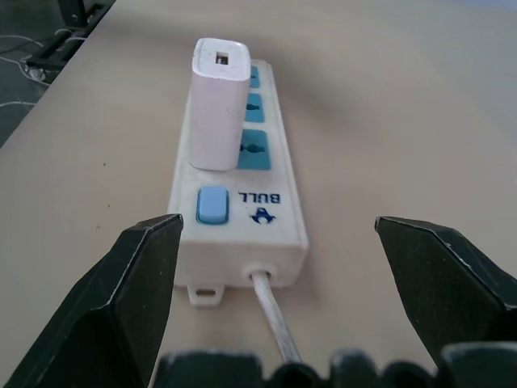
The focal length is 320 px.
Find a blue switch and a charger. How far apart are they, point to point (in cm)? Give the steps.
Blue switch: at (212, 205), depth ≈ 13.2 cm
Charger: at (217, 104), depth ≈ 12.7 cm
Gap in the image plane ≈ 4.1 cm
Depth gap = 13.2 − 12.7 = 0.5 cm
Distance = √(gap in the image plane² + depth gap²) = √(4.1² + 0.5²) = 4.1 cm
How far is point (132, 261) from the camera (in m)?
0.066
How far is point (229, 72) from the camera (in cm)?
12.4
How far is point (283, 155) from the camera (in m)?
0.170
